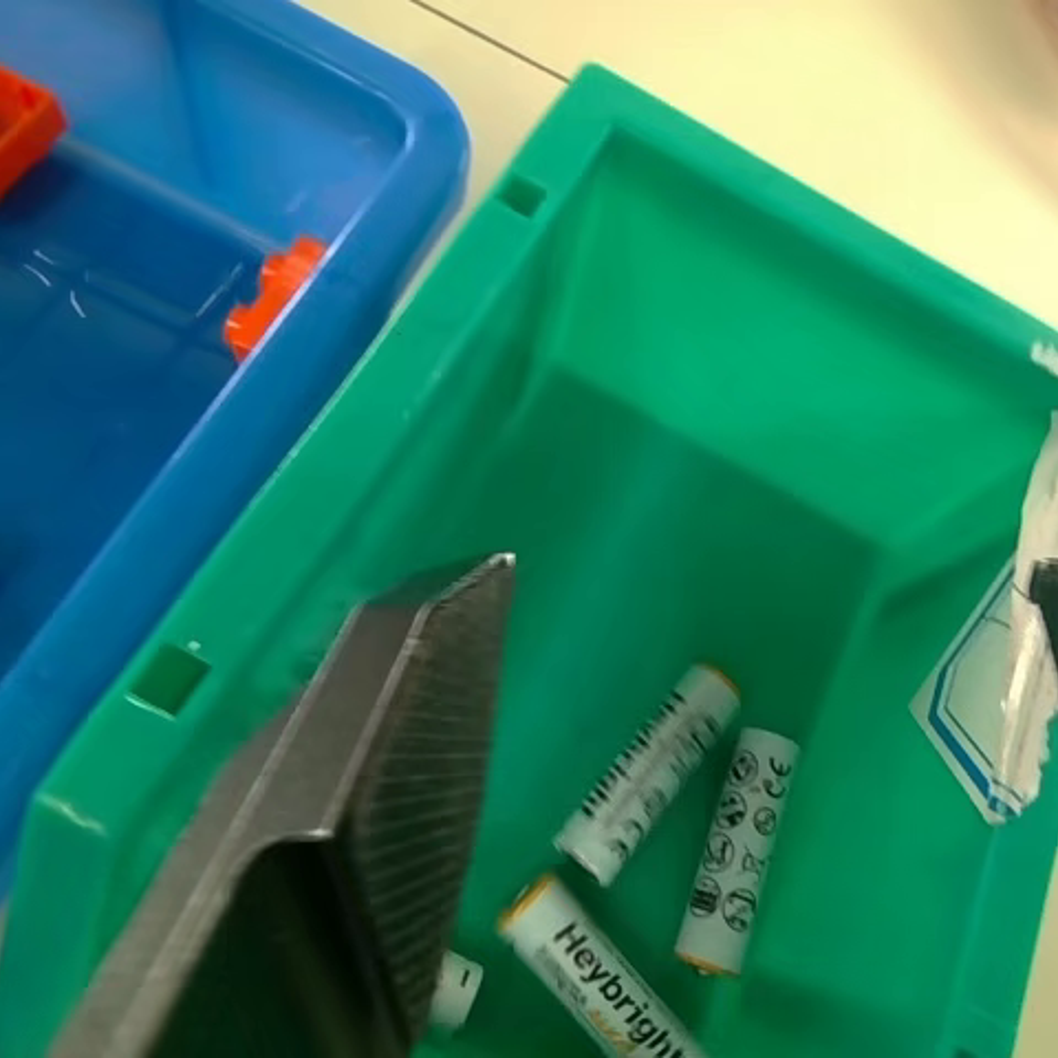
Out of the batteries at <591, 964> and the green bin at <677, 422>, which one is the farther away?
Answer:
The green bin.
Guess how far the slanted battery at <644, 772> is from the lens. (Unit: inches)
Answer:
7 in.
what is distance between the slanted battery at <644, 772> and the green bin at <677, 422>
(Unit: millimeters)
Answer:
87 mm.
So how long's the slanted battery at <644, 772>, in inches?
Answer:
2 in.
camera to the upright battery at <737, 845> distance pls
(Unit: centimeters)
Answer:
19 cm.
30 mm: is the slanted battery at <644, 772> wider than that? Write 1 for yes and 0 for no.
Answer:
0
